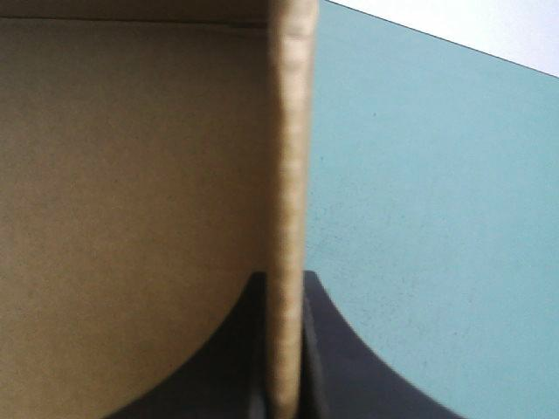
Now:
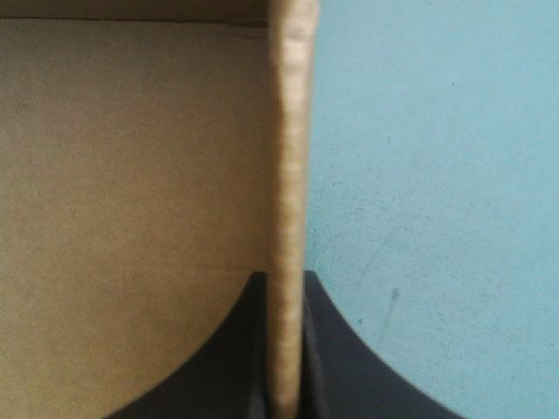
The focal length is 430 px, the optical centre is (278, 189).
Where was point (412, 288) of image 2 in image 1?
[341, 288]
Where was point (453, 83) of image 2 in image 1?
[373, 114]
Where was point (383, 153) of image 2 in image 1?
[315, 171]
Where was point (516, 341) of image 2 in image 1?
[427, 331]
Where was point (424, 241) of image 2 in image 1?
[351, 247]
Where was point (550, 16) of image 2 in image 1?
[448, 63]
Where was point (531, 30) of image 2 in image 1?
[433, 74]
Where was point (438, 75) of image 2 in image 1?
[361, 107]
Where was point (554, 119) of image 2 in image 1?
[452, 146]
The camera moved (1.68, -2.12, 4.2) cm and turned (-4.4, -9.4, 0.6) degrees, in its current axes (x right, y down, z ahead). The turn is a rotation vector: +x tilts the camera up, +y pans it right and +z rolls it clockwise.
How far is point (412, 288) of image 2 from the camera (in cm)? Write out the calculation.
Same point in image 1: (341, 288)
Lens distortion: small
Without the rotation = (341, 288) rotated by (4.4, 9.4, -0.6) degrees = (415, 256)
Parallax in y = 256 - 288 = -32 px
Pixels from centre = 256 - 189 = 67 px
Depth = (focal length * move down - pixels from centre * move ahead) / parallax = (430 * (-2.12) - 67 * 4.2) / (-32) = (-911.6 - 281.4) / (-32) = -1193 / (-32) = 37.3 cm
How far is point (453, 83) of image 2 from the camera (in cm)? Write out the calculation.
Same point in image 1: (373, 114)
Lens distortion: small
Without the rotation = (373, 114) rotated by (4.4, 9.4, -0.6) degrees = (452, 73)
Parallax in y = 73 - 83 = -10 px
Pixels from centre = 73 - 189 = -116 px
Depth = (focal length * move down - pixels from centre * move ahead) / parallax = (430 * (-2.12) - (-116) * 4.2) / (-10) = (-911.6 - (-487.2)) / (-10) = -424.4 / (-10) = 42.4 cm
